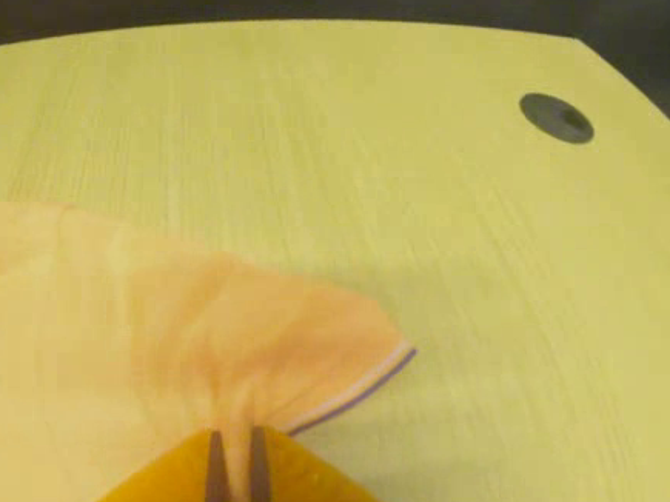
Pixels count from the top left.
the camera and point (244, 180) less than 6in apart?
no
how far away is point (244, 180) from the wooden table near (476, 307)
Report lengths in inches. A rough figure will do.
5in
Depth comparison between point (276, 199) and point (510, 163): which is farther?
point (510, 163)
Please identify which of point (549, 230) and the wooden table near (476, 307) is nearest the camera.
the wooden table near (476, 307)
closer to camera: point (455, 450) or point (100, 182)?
point (455, 450)
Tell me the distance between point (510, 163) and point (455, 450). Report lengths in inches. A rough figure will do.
7in
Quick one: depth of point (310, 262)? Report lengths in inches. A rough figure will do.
8in
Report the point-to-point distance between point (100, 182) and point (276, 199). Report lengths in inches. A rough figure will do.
3in
